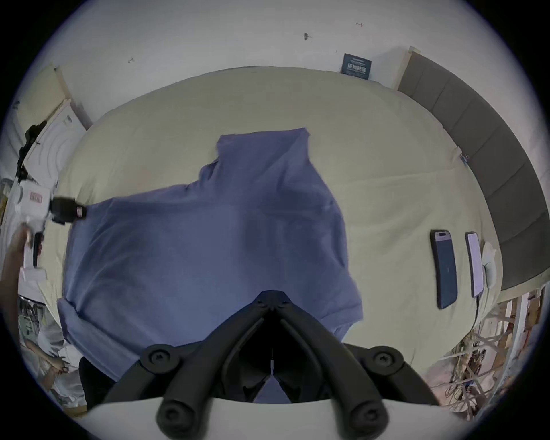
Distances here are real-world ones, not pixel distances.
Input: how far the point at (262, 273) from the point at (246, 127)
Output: Close to 284 millimetres.
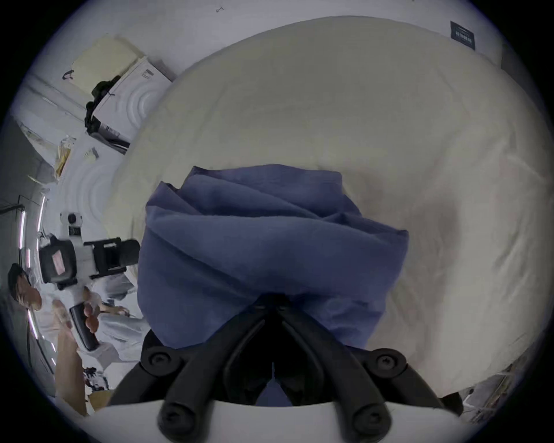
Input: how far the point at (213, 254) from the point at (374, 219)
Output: Close to 127 millimetres.
